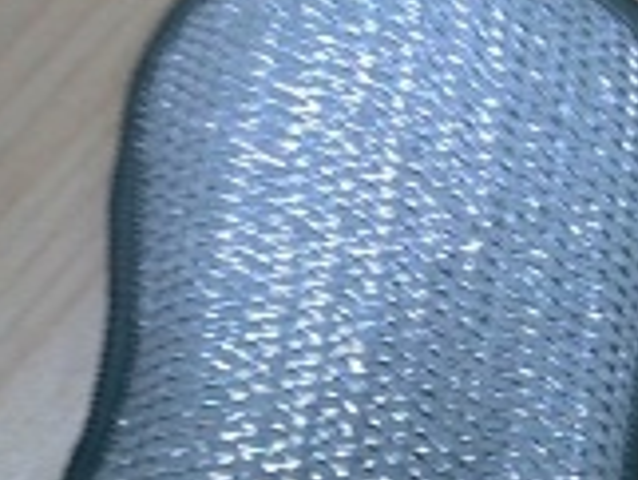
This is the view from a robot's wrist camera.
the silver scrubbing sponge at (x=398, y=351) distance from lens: 15 cm
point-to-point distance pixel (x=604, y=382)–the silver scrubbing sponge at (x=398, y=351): 3 cm
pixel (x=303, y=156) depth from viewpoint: 16 cm
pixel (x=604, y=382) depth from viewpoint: 15 cm
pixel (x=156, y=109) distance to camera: 16 cm
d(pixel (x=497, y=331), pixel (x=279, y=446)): 4 cm
